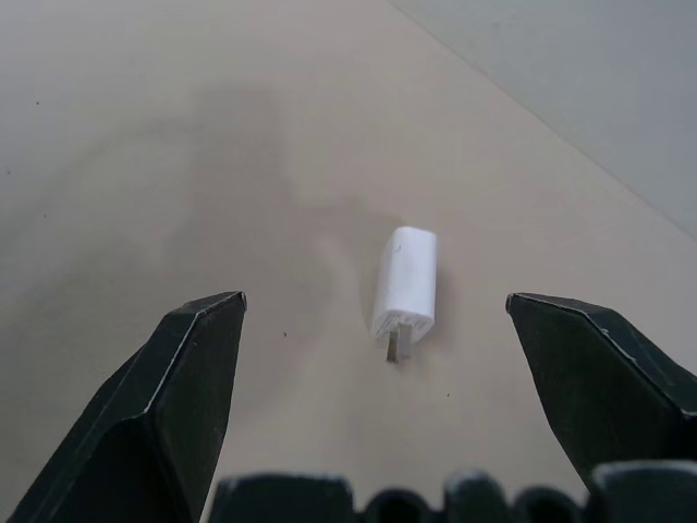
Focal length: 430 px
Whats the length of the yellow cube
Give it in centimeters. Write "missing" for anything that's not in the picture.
missing
How wide does the charger measure? Give it in centimeters. Write "missing" for anything that's not in the picture.
3.0
